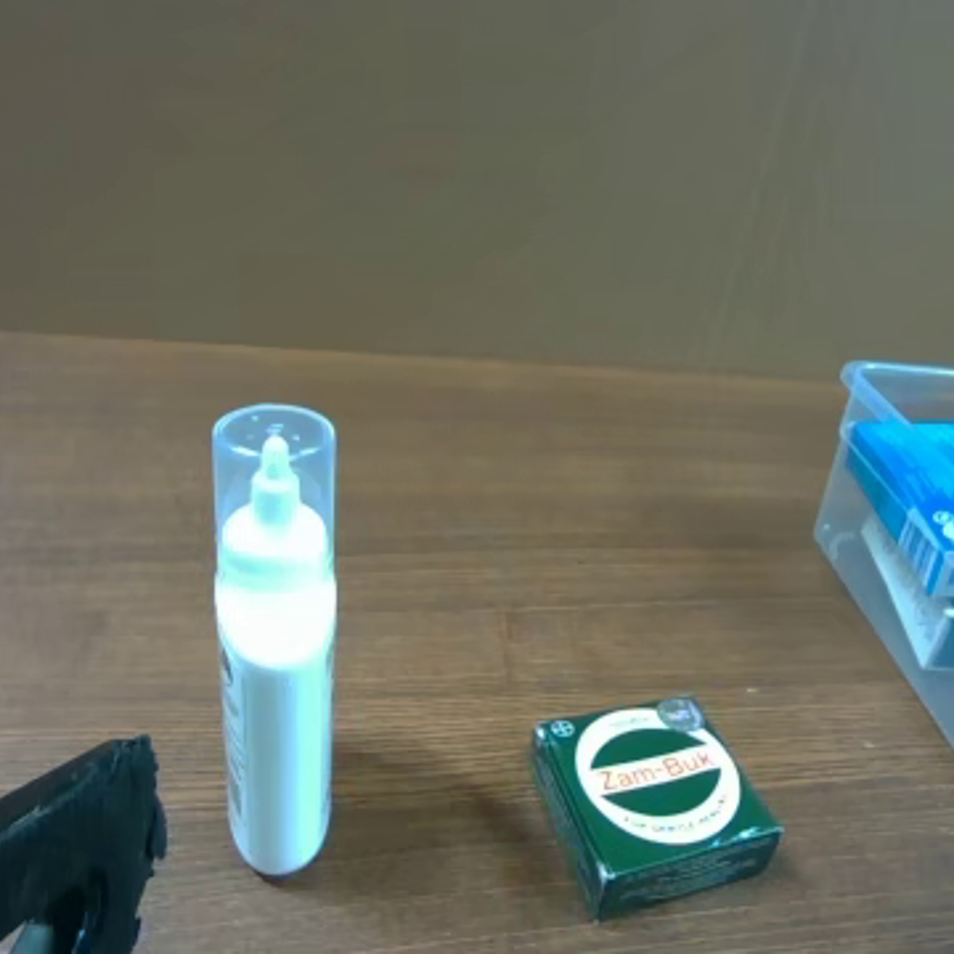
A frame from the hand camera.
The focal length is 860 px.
**Question:** Is the white calamine lotion bottle at [274, 438] sitting left or right of the fingertips? Tell me briefly.
**Answer:** Left, that's it.

**Question:** how much further forward from fingertips to the green Zam-Buk box at [669, 830]
Tell me briefly.
**Answer:** Looks like 12.2 cm.

**Question:** In the image from the wrist camera, what shift lines the gripper up on the green Zam-Buk box at [669, 830]? Answer in a sentence.
**Answer:** 2.8 cm right and 14.4 cm down should do it.

**Question:** Along the line the hand is pointing, how far ahead of the fingertips does the white calamine lotion bottle at [274, 438] lie? Tell me briefly.
**Answer:** Around 11.8 cm forward.

